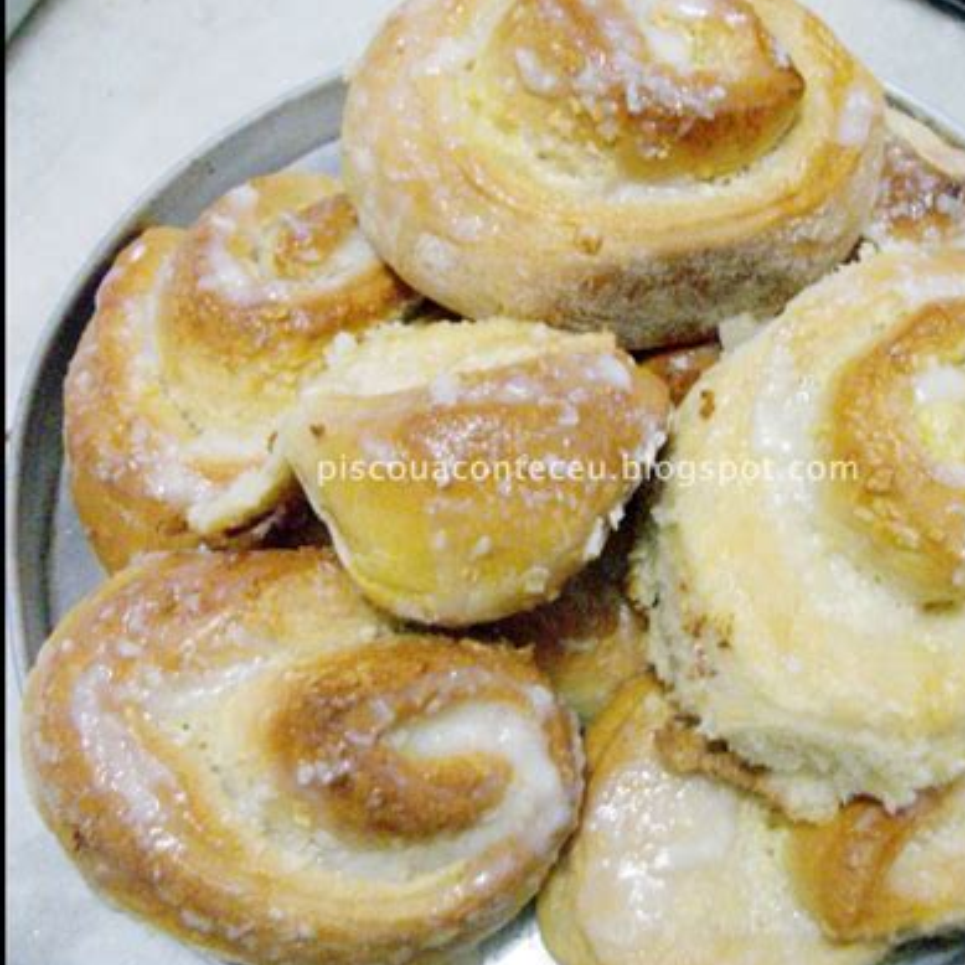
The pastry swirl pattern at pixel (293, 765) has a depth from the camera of 360 mm.
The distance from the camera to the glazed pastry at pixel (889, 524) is 366 mm.
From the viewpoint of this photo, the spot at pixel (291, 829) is 365 mm away.
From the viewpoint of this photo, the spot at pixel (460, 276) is 399 mm away.
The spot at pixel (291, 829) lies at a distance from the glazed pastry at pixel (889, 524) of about 127 mm.
